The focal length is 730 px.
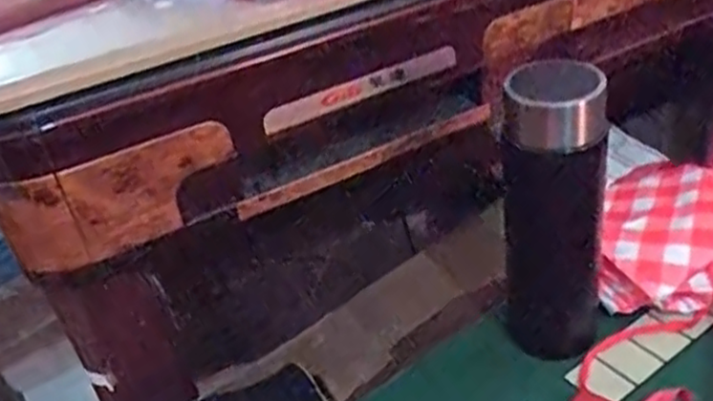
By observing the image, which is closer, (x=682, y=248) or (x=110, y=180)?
(x=110, y=180)

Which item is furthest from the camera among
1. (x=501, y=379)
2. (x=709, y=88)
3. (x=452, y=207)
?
(x=709, y=88)

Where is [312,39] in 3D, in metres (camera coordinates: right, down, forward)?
(-0.027, -0.098, 0.441)

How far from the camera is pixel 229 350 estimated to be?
0.547 m

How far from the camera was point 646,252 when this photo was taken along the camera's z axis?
542mm

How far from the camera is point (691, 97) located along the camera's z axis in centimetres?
70.0

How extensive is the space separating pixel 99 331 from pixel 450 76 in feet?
0.971

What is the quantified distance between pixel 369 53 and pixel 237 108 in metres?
0.094

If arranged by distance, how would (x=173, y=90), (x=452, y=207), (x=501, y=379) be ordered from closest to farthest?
(x=173, y=90)
(x=501, y=379)
(x=452, y=207)

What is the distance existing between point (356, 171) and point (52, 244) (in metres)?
0.202

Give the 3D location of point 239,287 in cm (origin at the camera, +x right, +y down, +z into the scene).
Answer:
(-8.4, 6.2, 51.9)

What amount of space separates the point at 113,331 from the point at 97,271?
57 mm

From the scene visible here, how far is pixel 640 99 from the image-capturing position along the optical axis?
70.2 centimetres

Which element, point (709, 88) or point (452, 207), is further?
point (709, 88)

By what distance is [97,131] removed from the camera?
1.293 ft

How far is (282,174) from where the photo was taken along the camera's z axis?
476mm

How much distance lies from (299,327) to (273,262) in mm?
77

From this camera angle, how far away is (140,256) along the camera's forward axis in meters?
0.463

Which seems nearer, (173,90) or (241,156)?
(173,90)

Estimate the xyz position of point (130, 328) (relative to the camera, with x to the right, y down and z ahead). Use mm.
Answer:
(-155, 88, 498)

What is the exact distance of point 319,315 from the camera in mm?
573

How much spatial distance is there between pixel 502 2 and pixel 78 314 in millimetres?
350

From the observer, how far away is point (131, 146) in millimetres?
407
